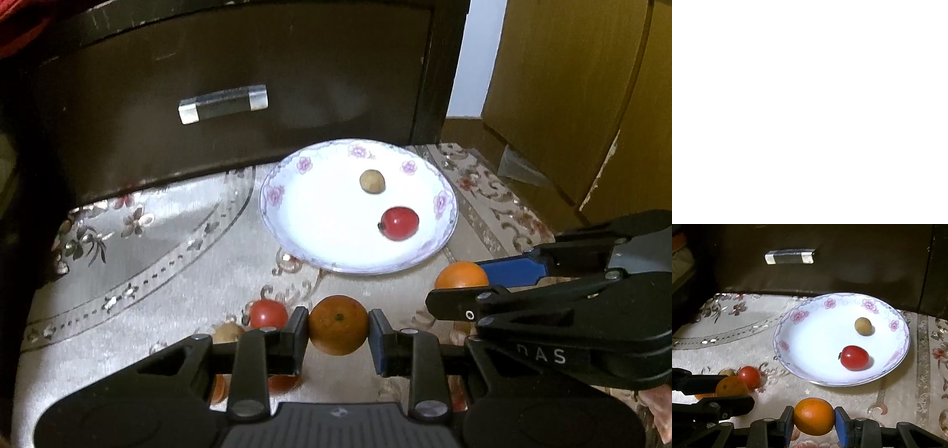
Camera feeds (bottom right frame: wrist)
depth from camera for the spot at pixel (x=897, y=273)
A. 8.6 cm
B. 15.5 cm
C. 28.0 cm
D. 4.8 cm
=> C
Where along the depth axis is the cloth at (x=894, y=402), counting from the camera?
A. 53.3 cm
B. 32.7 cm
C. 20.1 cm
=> C
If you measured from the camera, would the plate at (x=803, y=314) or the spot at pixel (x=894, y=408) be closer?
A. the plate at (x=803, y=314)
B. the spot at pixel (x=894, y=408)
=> B
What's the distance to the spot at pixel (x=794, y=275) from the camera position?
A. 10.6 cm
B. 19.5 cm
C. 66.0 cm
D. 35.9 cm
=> D
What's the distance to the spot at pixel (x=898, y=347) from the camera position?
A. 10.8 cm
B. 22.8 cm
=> B
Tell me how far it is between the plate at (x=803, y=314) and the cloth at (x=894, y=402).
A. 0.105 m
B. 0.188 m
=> B
